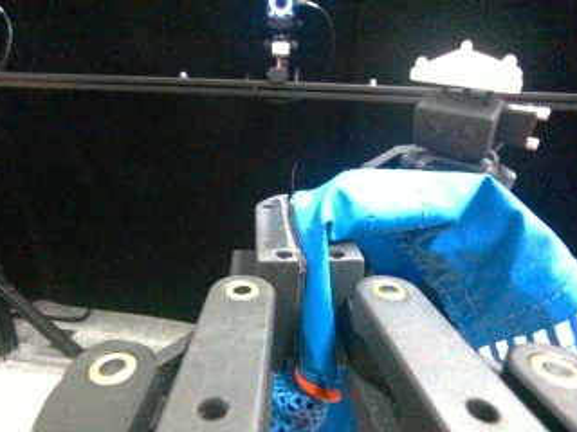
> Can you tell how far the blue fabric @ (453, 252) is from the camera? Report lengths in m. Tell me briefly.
The depth of the blue fabric @ (453, 252) is 0.100 meters.
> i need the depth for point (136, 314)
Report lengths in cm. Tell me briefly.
Relative to the camera, point (136, 314) sits at a depth of 149.2 centimeters.
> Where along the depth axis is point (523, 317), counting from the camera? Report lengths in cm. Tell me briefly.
The camera is separated from point (523, 317) by 9.9 centimeters.
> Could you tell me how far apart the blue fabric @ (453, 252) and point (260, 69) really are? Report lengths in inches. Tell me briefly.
Taking depth into account, the blue fabric @ (453, 252) and point (260, 69) are 45.0 inches apart.
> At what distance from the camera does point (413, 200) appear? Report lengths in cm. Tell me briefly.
The distance between the lens and point (413, 200) is 9.5 centimeters.
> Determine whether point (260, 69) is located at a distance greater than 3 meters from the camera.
no
